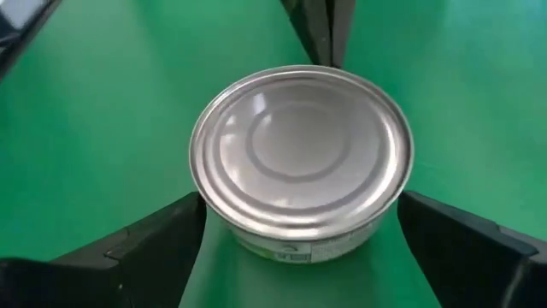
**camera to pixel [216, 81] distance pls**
roughly 18.9cm

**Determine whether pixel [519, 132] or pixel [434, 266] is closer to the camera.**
pixel [434, 266]

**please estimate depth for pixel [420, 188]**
roughly 12.9cm

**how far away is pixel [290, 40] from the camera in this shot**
roughly 21.1cm

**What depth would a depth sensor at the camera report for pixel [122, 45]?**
roughly 23.0cm

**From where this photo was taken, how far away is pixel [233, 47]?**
roughly 21.3cm

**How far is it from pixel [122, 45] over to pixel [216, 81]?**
roughly 10.5cm

